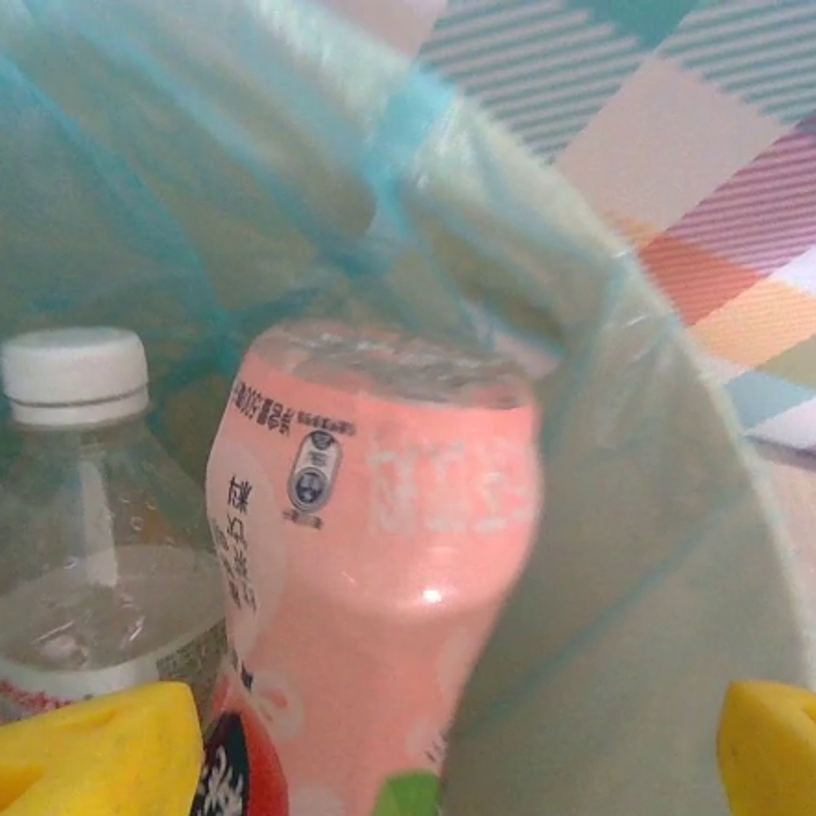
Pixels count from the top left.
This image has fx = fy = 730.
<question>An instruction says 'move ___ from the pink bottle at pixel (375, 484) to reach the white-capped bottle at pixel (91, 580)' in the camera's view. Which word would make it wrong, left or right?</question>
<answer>Right.</answer>
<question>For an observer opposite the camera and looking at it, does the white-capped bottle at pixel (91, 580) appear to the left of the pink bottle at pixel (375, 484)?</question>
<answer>No.</answer>
